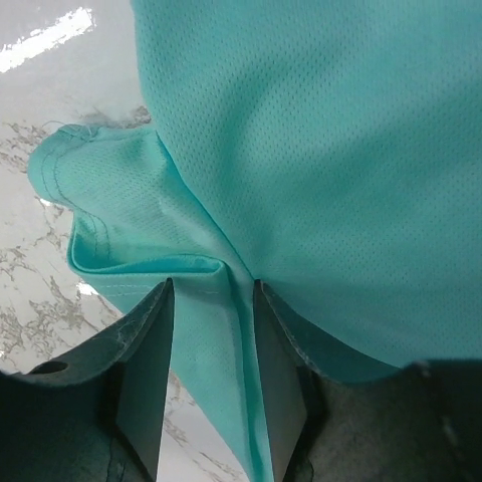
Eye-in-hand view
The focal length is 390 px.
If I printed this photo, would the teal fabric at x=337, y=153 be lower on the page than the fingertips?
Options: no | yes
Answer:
no
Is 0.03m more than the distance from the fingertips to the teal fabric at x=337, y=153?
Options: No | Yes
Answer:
No
